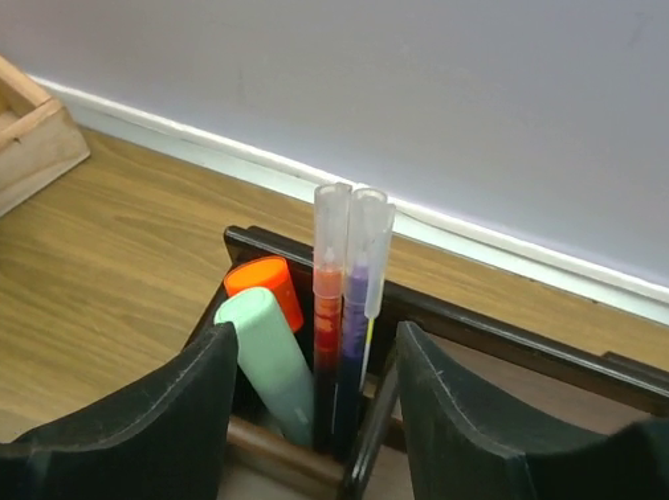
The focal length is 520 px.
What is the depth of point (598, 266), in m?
0.390
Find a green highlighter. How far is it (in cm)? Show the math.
Position in the image: (272, 363)
Edge pixels: (250, 382), (301, 353)
Span in the image = √((301 − 250)² + (382 − 353)²) = 59 px
Physical span ≈ 2.2 cm
Distance = focal length × physical span / span in the image = 520 × 2.2 / 59 = 19.4 cm
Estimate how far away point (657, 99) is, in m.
0.284
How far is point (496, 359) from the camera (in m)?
0.208
